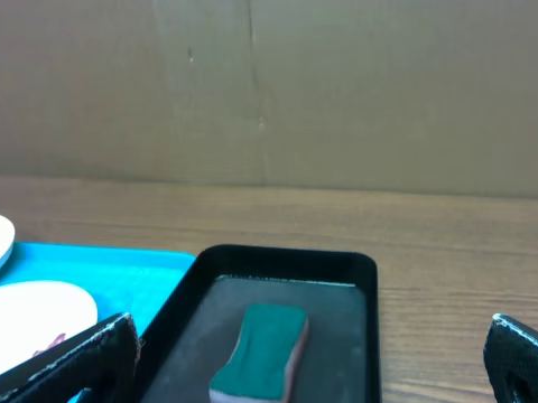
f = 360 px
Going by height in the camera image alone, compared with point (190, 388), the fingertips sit higher.
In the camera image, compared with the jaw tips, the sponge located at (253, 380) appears lower.
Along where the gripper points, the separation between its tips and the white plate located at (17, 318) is 195 mm.
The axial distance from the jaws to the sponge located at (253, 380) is 110 mm.
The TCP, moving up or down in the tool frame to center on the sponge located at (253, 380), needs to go 153 mm down.
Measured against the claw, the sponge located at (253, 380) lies left.
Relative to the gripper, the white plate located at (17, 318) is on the left.
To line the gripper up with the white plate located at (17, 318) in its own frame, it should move 284 mm left and 178 mm down.
